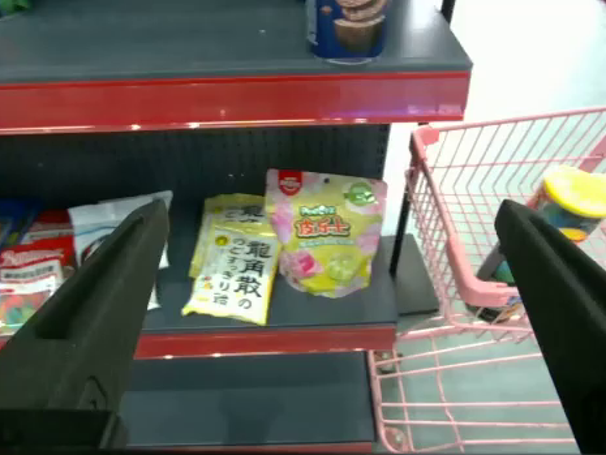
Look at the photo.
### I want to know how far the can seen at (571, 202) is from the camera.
The camera is 410mm from the can seen at (571, 202).

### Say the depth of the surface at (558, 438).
About 1023mm from the camera.

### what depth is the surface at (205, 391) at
Depth: 987mm.

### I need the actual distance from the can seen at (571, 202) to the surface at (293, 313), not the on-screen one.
Close to 408mm.

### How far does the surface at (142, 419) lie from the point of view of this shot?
Close to 952mm.

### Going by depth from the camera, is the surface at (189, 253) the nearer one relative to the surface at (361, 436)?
Yes.

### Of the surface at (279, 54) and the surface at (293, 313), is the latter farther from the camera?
Yes.

